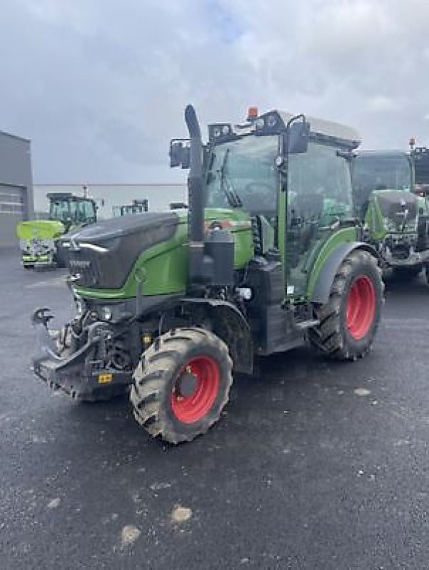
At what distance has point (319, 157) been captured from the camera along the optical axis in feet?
15.1

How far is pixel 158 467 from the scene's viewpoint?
301 centimetres

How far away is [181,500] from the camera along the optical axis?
8.80 feet

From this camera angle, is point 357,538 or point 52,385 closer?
point 357,538

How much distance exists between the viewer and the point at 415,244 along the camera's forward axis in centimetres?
856

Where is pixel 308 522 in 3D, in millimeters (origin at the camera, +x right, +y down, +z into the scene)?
(488, 1242, 2463)

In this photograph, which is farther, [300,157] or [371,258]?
[371,258]

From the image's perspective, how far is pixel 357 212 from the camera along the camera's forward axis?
6461 mm

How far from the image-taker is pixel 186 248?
359 cm

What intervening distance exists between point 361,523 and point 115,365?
1875 millimetres

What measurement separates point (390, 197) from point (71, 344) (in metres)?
6.40

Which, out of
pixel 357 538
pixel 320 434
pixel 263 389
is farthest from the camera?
pixel 263 389

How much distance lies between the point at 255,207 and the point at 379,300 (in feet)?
6.43

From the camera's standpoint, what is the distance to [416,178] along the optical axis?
11.0m

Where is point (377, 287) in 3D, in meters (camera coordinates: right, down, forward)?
(1.79, 0.03, 5.20)

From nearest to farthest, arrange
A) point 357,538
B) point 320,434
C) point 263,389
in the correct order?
point 357,538 → point 320,434 → point 263,389

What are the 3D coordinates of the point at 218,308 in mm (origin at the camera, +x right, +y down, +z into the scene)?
(33, 187, 3684)

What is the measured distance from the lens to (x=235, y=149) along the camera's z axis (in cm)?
438

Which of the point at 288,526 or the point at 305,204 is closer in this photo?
the point at 288,526

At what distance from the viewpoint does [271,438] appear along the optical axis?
132 inches

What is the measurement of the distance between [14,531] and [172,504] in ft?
2.71

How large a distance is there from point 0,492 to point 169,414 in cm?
109

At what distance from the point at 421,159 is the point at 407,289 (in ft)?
9.89
